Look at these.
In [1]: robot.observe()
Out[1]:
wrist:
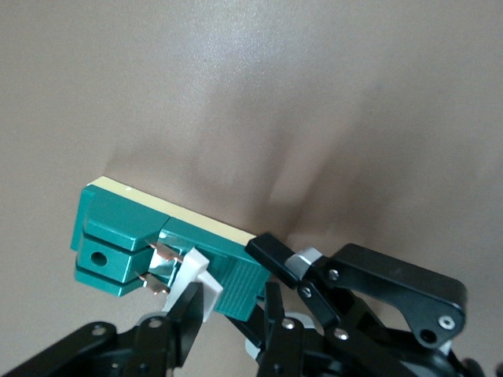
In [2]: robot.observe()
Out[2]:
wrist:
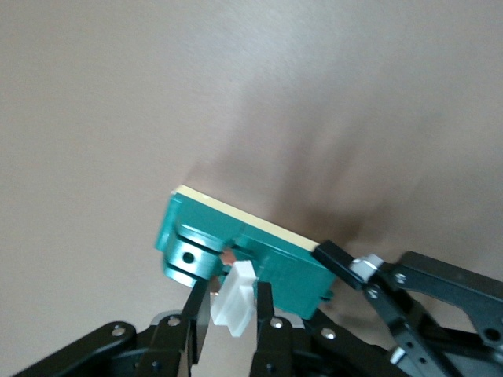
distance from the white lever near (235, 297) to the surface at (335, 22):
16.6 centimetres.
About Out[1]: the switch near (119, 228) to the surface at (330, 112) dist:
12.9 centimetres.
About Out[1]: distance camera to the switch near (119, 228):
15.5 centimetres.
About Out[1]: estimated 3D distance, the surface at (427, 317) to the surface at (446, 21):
14.2 centimetres.
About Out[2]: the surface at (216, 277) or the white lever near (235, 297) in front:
The white lever near (235, 297).
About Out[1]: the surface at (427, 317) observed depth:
12.1 centimetres.
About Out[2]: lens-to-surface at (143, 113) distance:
20.7 centimetres.
